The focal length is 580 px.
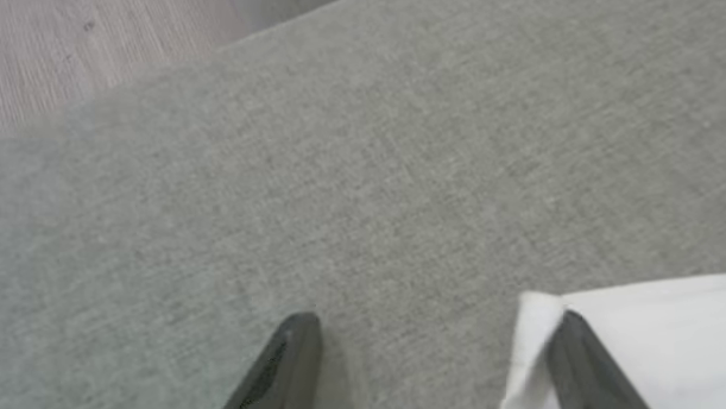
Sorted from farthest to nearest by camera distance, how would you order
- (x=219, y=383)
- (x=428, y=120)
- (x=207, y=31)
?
1. (x=207, y=31)
2. (x=428, y=120)
3. (x=219, y=383)

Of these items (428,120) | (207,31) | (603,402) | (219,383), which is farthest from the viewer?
(207,31)

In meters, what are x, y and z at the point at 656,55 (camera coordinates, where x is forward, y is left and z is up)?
(0.127, -0.065, 0.033)

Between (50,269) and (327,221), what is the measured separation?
5.5 cm

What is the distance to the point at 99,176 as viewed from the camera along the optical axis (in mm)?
130

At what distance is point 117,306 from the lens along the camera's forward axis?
0.366ft

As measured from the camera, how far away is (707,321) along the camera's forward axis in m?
0.094

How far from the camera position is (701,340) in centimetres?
9.2

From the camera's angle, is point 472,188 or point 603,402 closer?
point 603,402

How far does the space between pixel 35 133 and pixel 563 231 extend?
0.116 meters

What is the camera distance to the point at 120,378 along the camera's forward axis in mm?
104

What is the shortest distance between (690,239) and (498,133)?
4.3cm

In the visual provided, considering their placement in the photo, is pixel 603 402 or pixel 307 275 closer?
pixel 603 402

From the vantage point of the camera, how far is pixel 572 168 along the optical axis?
0.114 meters

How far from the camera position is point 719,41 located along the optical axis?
0.127 m

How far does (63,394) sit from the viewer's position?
10.4 cm

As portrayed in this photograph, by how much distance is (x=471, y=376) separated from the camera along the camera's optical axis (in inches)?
3.63

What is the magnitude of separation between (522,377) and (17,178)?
0.371 feet

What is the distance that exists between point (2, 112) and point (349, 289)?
0.580 m

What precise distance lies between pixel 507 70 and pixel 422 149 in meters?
0.029

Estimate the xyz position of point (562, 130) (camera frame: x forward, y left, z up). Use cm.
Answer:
(11.9, -4.1, 1.5)

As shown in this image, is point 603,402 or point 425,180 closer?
point 603,402

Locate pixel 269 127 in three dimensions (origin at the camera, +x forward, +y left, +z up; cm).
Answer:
(13.1, 2.0, 1.6)
